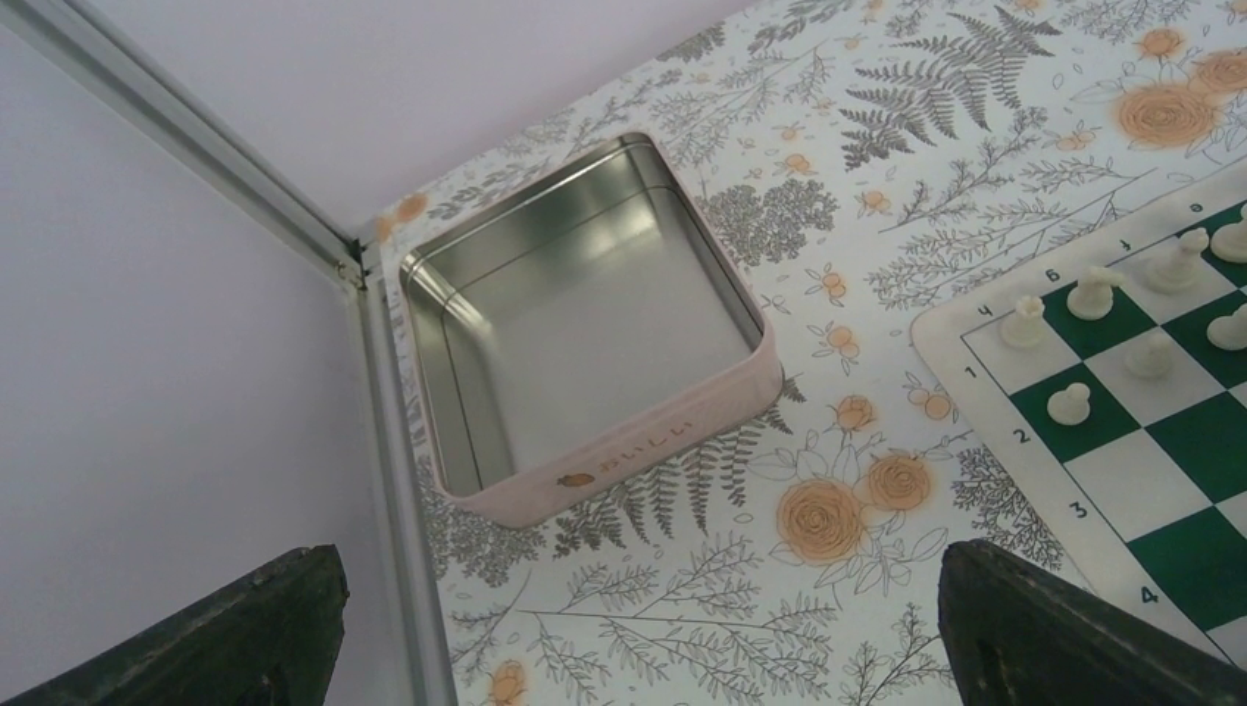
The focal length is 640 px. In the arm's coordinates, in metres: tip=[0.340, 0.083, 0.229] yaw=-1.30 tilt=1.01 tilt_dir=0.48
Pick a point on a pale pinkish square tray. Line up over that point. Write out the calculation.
Pale pinkish square tray: at (647, 441)
Where the gripper would land: (802, 675)
Gap right in the image ≈ -0.058 m
Gap up in the image ≈ 0.104 m
Image right, in the arm's axes = (cos(yaw), sin(yaw)) = (cos(-1.30), sin(-1.30)) = (0.267, -0.964)
Image up, in the arm's axes = (-sin(yaw), cos(yaw)) = (0.964, 0.267)
Move = gap right × image right + gap up × image up = -0.058 × (0.267, -0.964) + 0.104 × (0.964, 0.267) = (0.085, 0.084) m
Target = tip + move = (0.340, 0.083) + (0.085, 0.084) = (0.425, 0.167) m
Distance to move = √(0.085² + 0.084²) = 0.120 m
Lined up before moving (within 0.02 m)? 0.120 ≥ 0.02, so no
